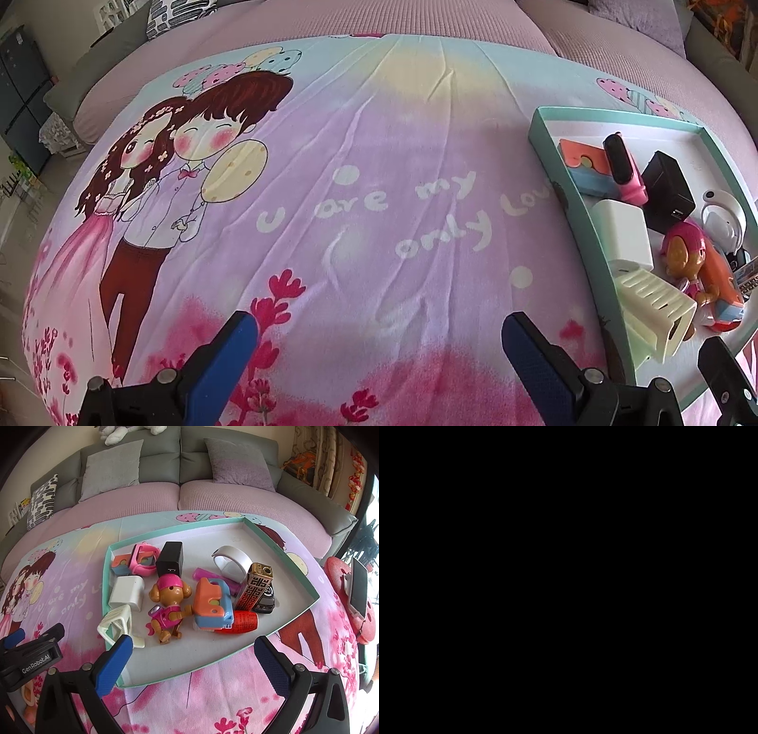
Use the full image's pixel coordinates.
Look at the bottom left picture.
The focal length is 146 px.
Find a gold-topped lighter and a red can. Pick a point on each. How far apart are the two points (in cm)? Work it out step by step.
Gold-topped lighter: pixel (255, 587), depth ≈ 13.0 cm
Red can: pixel (243, 623), depth ≈ 15.5 cm
Difference across the image ≈ 3.9 cm
Depth difference = 15.5 - 13.0 = 2.5 cm
Total distance = √(difference across the image² + depth difference²) = √(3.9² + 2.5²) = 4.6 cm
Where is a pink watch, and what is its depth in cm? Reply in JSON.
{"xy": [142, 559], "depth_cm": 21.3}
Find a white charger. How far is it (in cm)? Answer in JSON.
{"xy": [127, 593], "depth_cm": 16.9}
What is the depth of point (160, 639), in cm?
14.3
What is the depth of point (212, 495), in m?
0.46
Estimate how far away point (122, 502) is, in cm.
43.8
